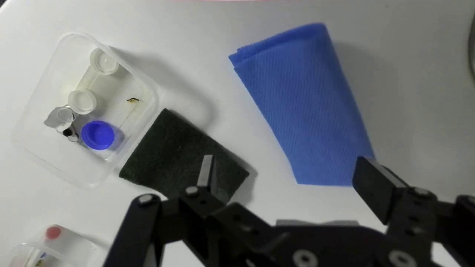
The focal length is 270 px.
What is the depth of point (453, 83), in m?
0.338
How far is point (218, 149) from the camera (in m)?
0.358
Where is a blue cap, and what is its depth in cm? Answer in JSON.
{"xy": [98, 132], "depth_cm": 35.6}
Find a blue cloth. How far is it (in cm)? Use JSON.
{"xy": [287, 68], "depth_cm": 28.0}
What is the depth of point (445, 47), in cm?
32.1
